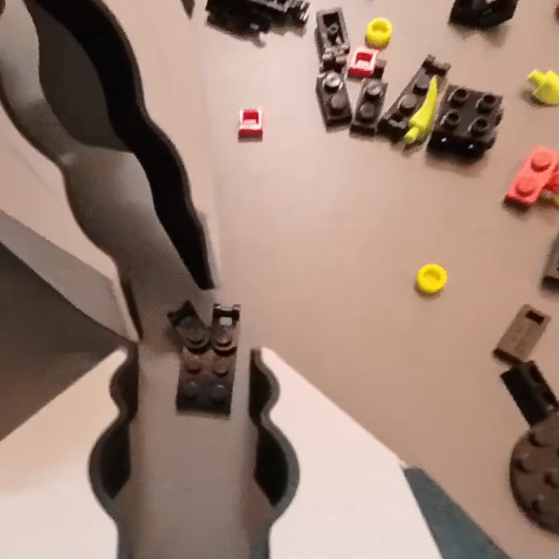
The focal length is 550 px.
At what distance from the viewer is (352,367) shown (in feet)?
0.534

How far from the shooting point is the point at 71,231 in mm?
126

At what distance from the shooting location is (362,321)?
0.169 metres

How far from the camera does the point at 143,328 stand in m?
0.165

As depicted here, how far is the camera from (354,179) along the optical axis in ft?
0.615

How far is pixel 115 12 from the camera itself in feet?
0.429

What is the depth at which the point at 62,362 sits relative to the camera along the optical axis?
159mm

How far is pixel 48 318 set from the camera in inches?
6.48
